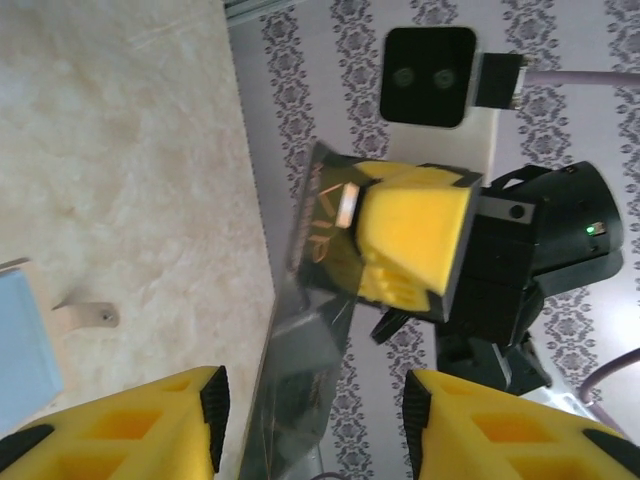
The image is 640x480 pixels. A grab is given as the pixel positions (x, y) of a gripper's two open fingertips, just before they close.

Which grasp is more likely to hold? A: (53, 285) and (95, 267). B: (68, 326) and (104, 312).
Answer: B

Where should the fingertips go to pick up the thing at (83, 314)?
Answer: [[83, 294], [88, 338]]

